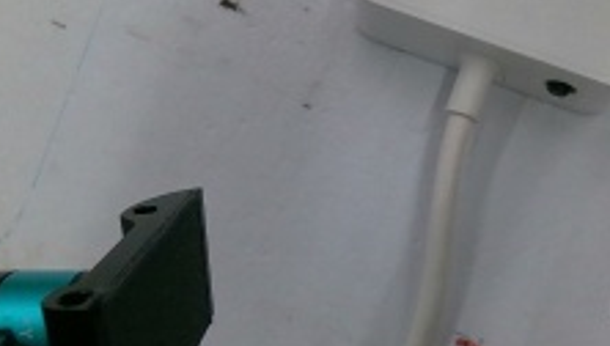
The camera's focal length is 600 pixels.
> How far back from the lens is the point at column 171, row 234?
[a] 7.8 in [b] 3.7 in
[b] 3.7 in
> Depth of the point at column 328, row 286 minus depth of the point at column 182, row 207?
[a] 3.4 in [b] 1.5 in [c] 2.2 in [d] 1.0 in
[a] 3.4 in
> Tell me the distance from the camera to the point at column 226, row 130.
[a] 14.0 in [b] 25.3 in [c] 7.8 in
[c] 7.8 in
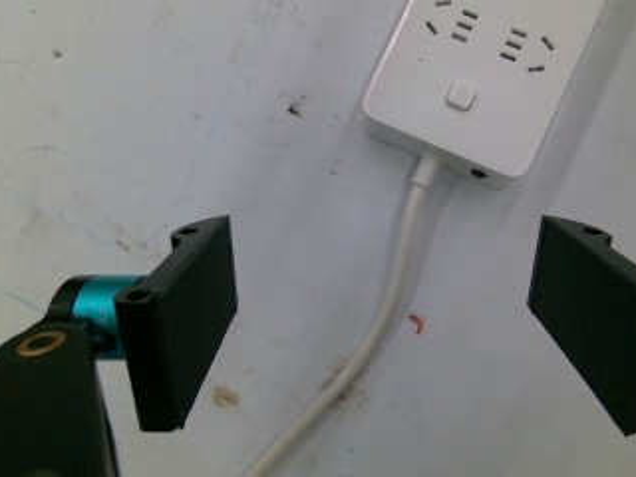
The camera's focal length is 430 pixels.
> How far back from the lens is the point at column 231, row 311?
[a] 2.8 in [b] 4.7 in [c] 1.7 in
[b] 4.7 in
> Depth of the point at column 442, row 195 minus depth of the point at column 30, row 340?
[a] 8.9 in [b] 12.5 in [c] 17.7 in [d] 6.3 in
[d] 6.3 in
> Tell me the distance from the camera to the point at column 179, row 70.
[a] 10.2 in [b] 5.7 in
[a] 10.2 in
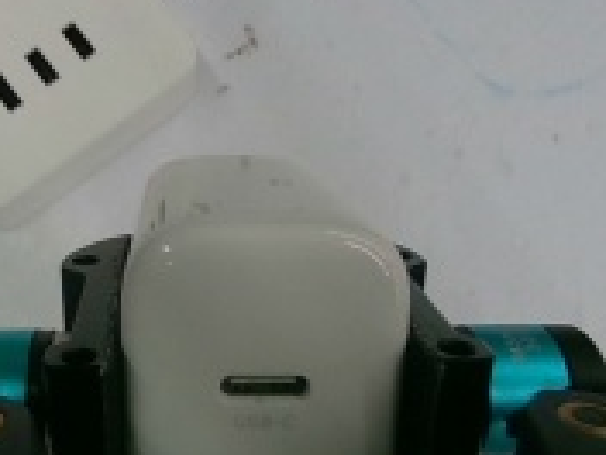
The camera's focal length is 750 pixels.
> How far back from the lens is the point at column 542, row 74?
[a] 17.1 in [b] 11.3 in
[b] 11.3 in
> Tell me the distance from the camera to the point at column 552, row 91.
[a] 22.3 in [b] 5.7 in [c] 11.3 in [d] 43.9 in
[c] 11.3 in
